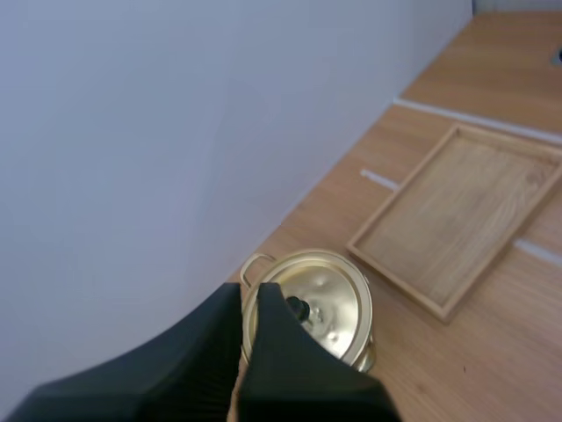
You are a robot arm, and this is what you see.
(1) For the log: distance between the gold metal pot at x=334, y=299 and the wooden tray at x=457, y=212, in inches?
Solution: 8.2 inches
